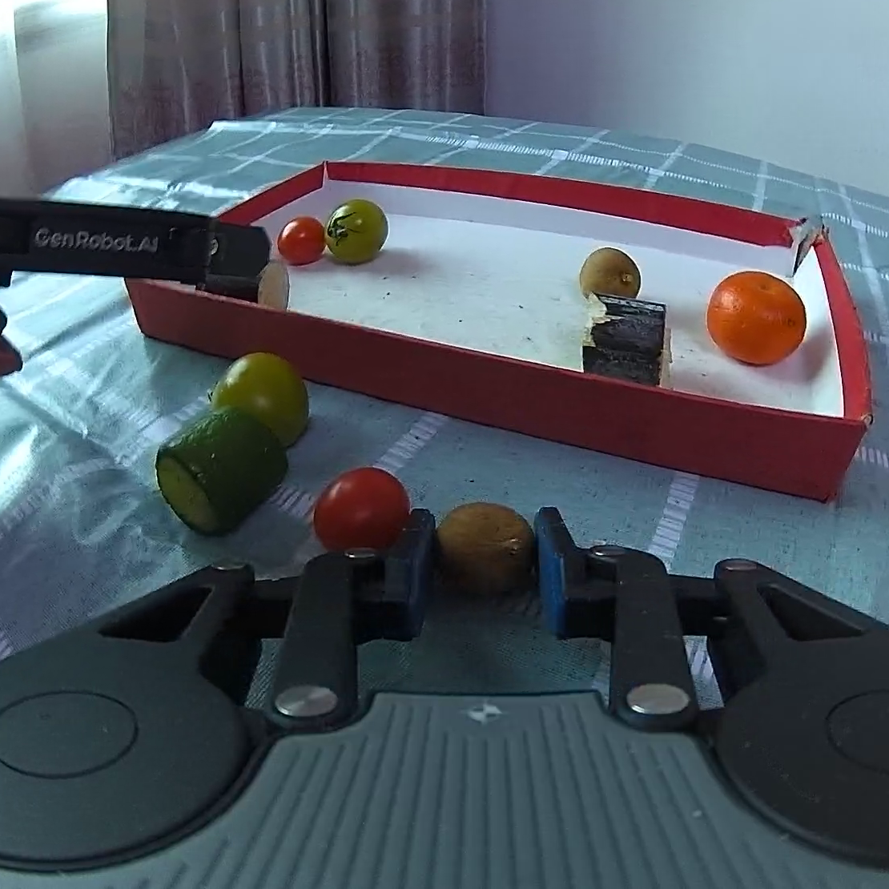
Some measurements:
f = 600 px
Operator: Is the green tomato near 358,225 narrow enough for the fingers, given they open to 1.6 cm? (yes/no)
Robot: No.
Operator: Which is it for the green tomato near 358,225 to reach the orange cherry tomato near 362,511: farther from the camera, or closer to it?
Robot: Closer.
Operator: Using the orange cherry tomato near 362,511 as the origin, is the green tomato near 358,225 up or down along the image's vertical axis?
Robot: Up.
